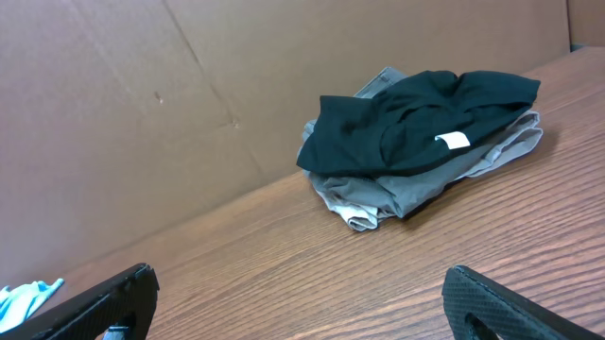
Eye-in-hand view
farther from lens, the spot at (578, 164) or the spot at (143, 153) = The spot at (143, 153).
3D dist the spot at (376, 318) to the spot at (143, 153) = 21.2 inches.
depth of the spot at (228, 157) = 25.1 inches.
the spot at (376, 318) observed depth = 11.1 inches.
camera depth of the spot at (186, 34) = 21.3 inches.
